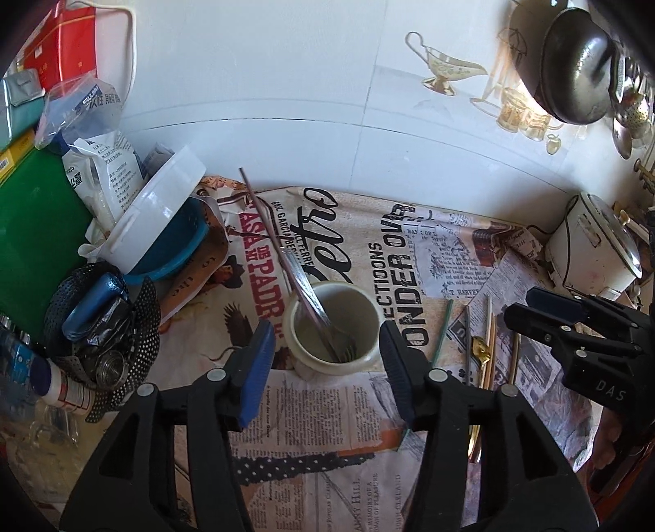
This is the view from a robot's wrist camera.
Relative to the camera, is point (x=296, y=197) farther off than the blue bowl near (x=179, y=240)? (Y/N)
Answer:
Y
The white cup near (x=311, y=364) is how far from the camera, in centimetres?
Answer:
Roughly 19.3 centimetres.
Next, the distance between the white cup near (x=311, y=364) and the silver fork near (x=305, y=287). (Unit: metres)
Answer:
Estimated: 0.069 metres.
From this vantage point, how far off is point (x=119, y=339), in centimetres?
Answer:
Its depth is about 20.5 centimetres.
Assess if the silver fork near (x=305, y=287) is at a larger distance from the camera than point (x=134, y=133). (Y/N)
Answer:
N
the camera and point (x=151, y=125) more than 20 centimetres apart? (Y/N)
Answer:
Y
